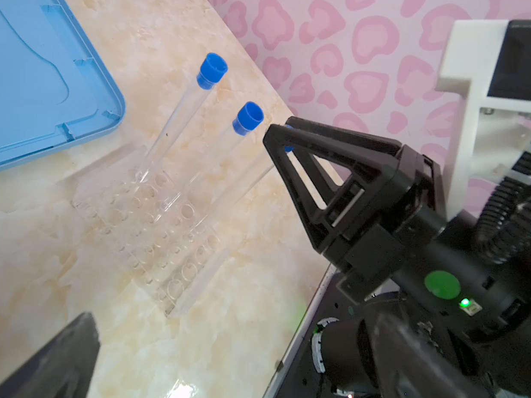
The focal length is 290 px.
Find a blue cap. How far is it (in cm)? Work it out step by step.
Position in the image: (213, 67)
Opposite edges: (202, 88), (220, 57)
Apparent size = sqrt((220 - 202)^2 + (88 - 57)^2) = 36 px
Actual size ≈ 2.3 cm
Distance from the camera = focal length * actual size / apparent size = 290 * 2.3 / 36 = 18.5 cm
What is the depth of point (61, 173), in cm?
26.7
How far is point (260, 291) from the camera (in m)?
0.33
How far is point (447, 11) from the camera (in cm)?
40.7
